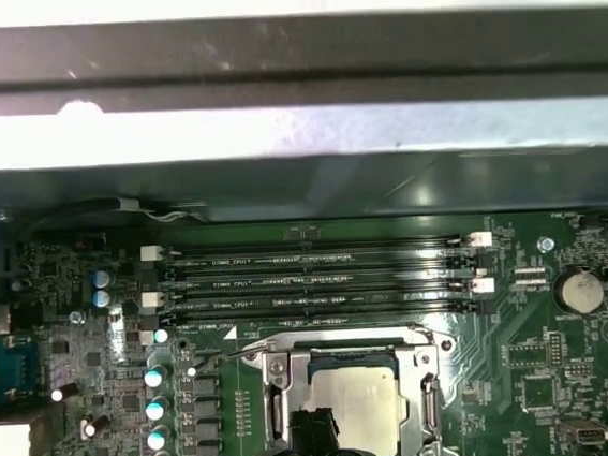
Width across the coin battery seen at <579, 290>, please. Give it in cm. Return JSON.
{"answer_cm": 2.4}
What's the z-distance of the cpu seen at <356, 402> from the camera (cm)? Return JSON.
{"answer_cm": 19.7}
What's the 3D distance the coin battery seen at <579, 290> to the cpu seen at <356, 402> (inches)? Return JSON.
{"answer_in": 4.7}
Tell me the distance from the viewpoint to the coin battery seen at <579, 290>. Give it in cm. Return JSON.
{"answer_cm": 20.2}
